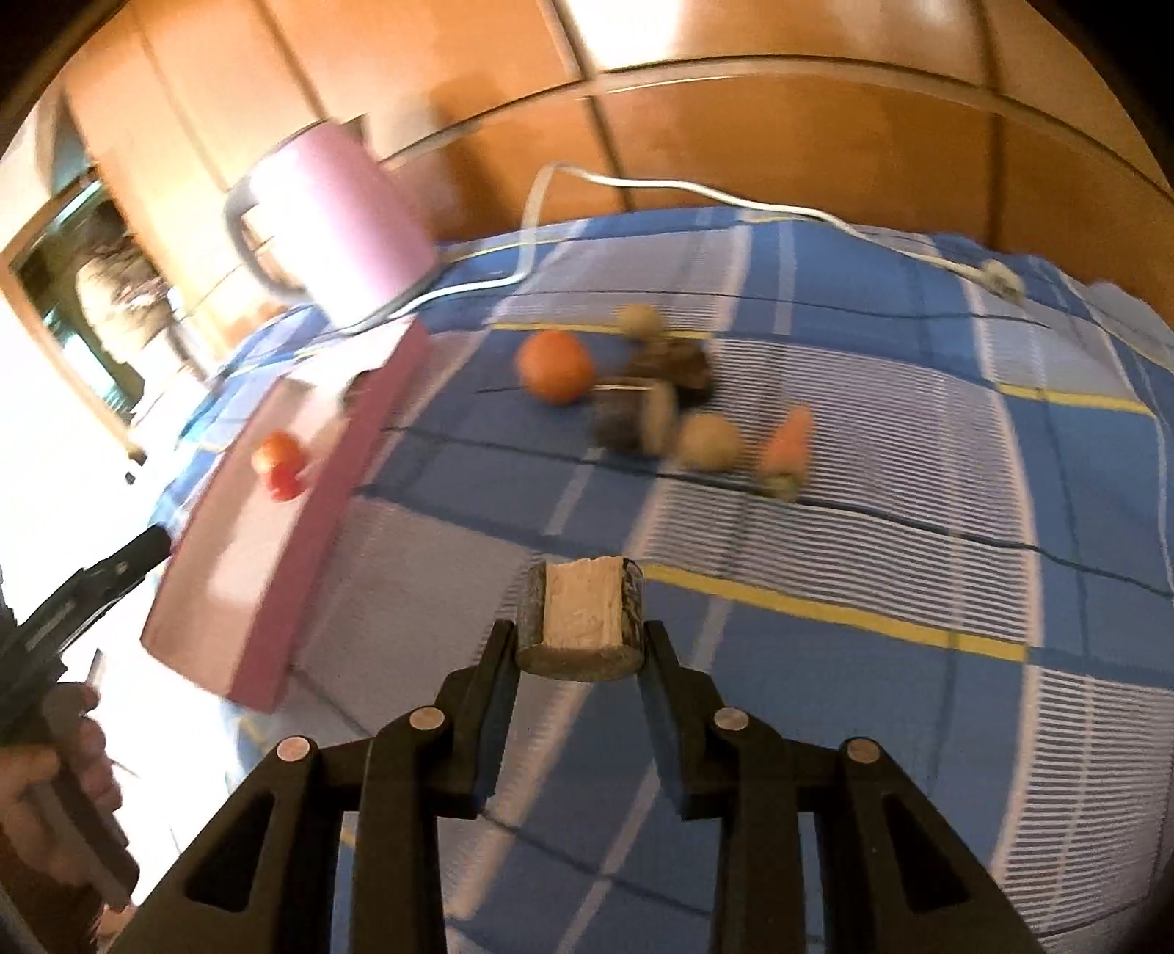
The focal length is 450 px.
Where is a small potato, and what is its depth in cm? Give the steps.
Location: (711, 445)
Edges: (678, 436), (744, 448)
Span in pixels = sqrt((744 - 678)^2 + (448 - 436)^2) = 67 px
True span ≈ 2.9 cm
Distance from the camera = focal length * true span / span in pixels = 450 * 2.9 / 67 = 19.5 cm
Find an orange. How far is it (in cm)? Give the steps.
Location: (556, 369)
Edges: (523, 382), (586, 351)
Span in pixels = sqrt((586 - 523)^2 + (382 - 351)^2) = 70 px
True span ≈ 3.7 cm
Distance from the camera = focal length * true span / span in pixels = 450 * 3.7 / 70 = 23.8 cm
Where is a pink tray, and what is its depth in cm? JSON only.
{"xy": [234, 597], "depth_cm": 23.7}
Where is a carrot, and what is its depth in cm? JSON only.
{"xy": [784, 461], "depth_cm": 16.4}
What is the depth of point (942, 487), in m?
0.150
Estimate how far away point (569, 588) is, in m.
0.106
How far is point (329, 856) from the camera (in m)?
0.050
